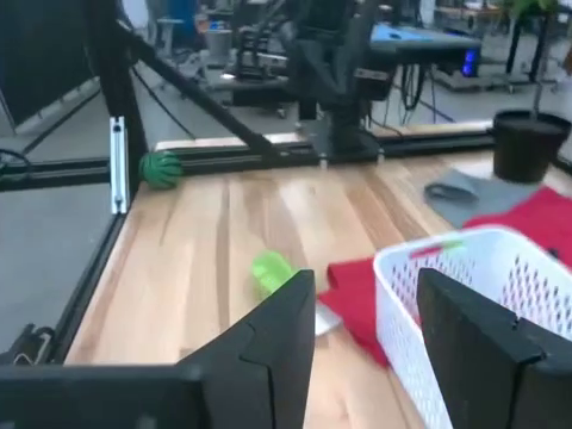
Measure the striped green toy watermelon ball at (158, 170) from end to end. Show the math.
True size ≈ 5.8 cm
Edges: (141, 170), (181, 170)
Size in pixels = 181 − 141 = 40 px
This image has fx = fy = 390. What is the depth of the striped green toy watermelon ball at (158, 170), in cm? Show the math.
Distance = focal length × true size / size in pixels = 390 × 5.8 / 40 = 56.5 cm
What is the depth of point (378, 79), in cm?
48.7
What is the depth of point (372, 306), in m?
0.386
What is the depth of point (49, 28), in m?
3.495
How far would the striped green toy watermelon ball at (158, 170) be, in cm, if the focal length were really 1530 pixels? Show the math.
Distance = focal length × true size / size in pixels = 1530 × 5.8 / 40 = 221.8 cm
